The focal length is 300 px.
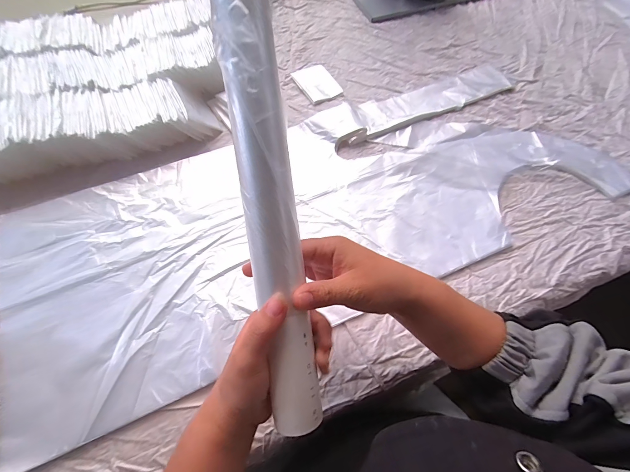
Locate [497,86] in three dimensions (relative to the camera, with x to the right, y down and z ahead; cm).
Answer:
(32.4, -26.6, 52.7)

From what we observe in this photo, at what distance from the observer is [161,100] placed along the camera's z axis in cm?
43.6

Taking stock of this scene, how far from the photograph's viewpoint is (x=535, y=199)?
1.445 feet

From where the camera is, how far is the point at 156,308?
0.350 m

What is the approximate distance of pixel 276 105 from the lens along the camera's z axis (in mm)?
221

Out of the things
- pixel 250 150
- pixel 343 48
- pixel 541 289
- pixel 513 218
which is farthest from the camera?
pixel 343 48

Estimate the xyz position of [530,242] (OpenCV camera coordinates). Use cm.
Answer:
(30.0, 0.9, 41.2)

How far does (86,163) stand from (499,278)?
0.599 m

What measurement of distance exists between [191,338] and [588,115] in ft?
2.335

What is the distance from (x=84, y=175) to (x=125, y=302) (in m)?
0.220

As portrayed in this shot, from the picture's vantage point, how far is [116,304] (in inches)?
13.67

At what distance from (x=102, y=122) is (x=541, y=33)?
82.9cm

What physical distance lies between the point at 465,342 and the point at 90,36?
68.4cm

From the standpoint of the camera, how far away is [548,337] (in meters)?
0.247

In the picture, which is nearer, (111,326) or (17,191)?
(111,326)

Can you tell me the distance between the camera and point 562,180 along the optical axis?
1.490 ft

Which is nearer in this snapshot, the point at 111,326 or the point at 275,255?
the point at 275,255

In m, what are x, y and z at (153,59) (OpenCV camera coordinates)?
(-0.255, -0.278, 0.469)

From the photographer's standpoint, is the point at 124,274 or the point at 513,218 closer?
the point at 124,274

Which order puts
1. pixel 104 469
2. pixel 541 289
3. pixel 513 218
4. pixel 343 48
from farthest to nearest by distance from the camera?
pixel 343 48 > pixel 513 218 > pixel 541 289 > pixel 104 469

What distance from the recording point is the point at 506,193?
1.460ft

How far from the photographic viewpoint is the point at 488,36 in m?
0.610

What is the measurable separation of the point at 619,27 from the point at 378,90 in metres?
0.560
